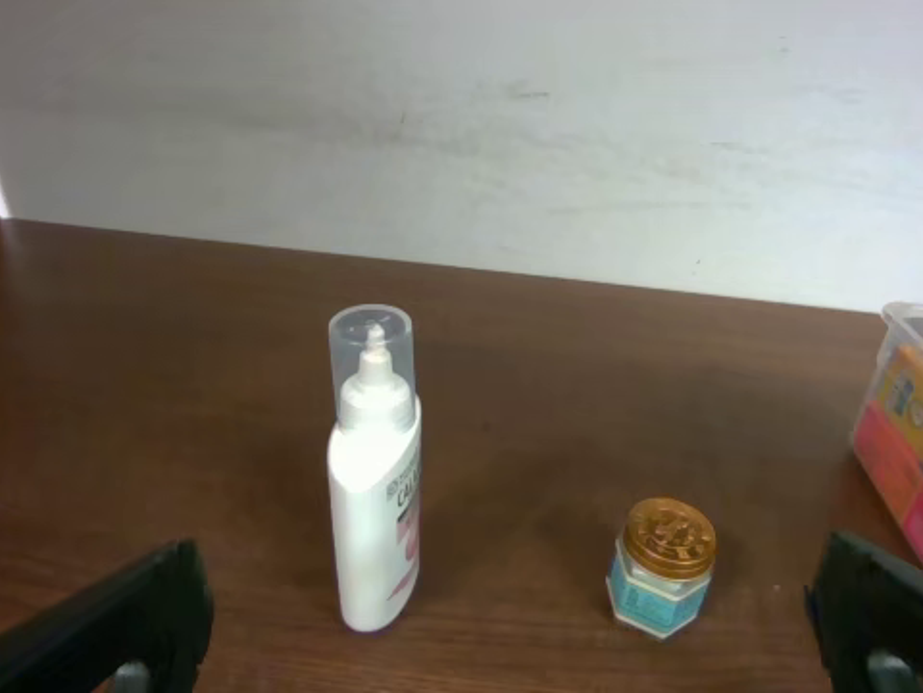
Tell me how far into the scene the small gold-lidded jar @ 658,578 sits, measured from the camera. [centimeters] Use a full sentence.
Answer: Along the camera's viewing axis, the small gold-lidded jar @ 658,578 is 26.3 centimeters out.
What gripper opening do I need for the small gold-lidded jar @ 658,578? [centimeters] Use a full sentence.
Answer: The breadth of the small gold-lidded jar @ 658,578 is about 4.0 centimeters.
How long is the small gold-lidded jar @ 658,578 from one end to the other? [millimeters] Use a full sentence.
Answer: End to end, the small gold-lidded jar @ 658,578 spans about 60 millimeters.
